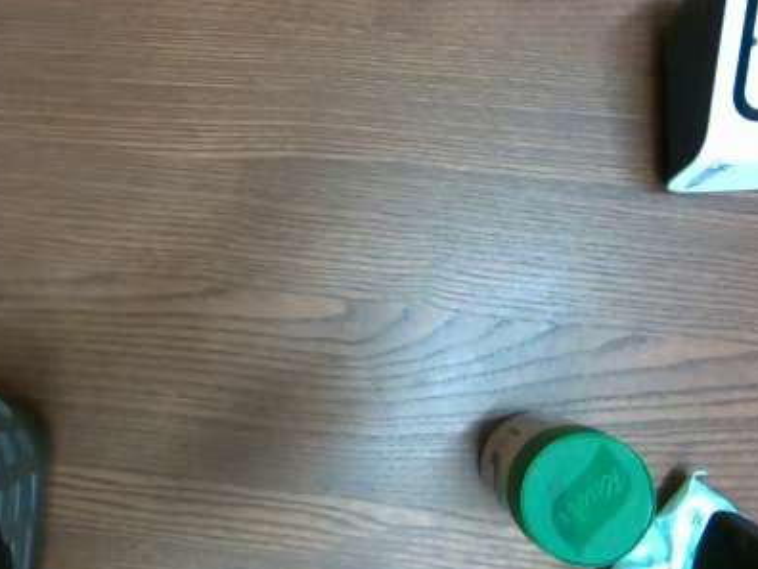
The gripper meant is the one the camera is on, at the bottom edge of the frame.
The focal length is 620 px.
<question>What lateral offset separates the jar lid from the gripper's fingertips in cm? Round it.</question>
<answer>right 13 cm</answer>
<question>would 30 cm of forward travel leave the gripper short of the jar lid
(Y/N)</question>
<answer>N</answer>
